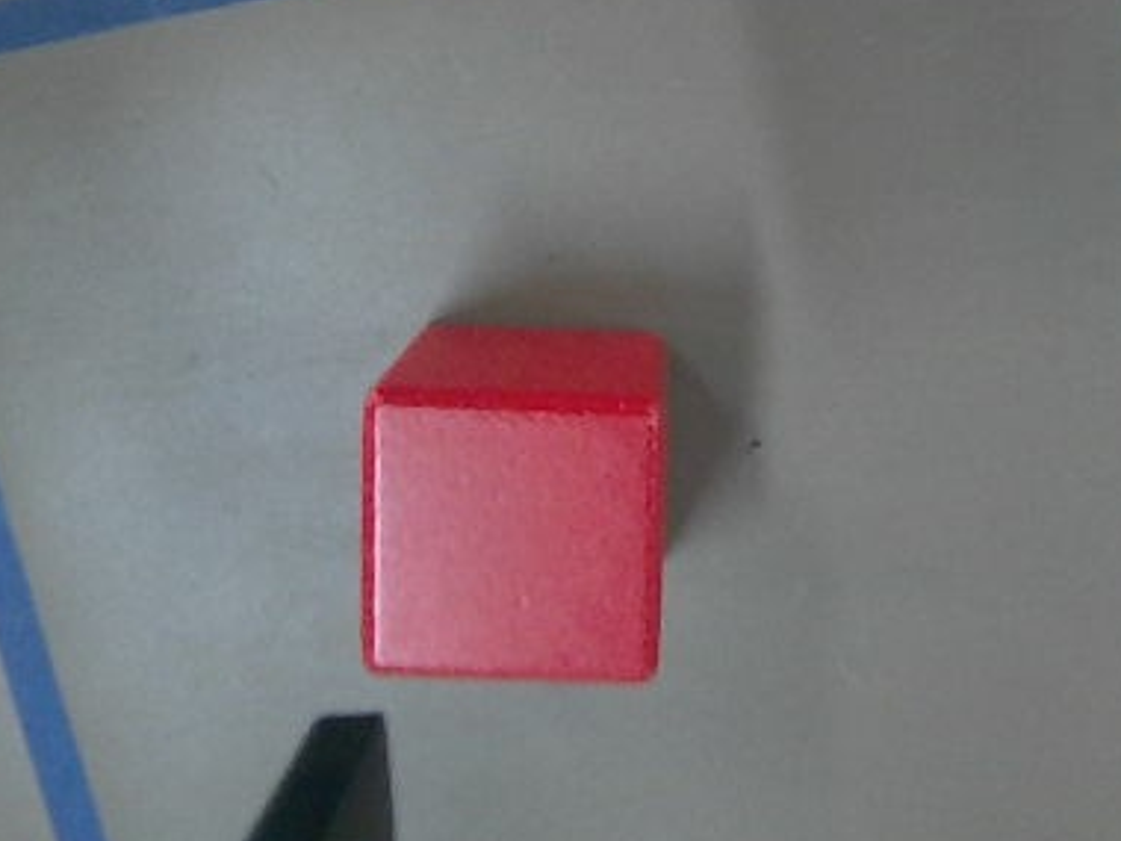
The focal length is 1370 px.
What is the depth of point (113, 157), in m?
0.26
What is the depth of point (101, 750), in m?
0.28
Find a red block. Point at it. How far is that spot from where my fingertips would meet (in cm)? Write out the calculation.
Where the fingertips would meet: at (797, 736), depth ≈ 16.0 cm
Red block: at (517, 523), depth ≈ 22.7 cm
Ahead = object depth - fingertip depth = 22.7 - 16.0 = 6.7 cm
Right of the fingertips ≈ -4.1 cm
Down from the fingertips ≈ -1.1 cm
Total distance = √(ahead² + right² + down²) = √(6.7² + (-4.1)² + (-1.1)²) = 7.9 cm
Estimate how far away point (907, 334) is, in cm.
27.0
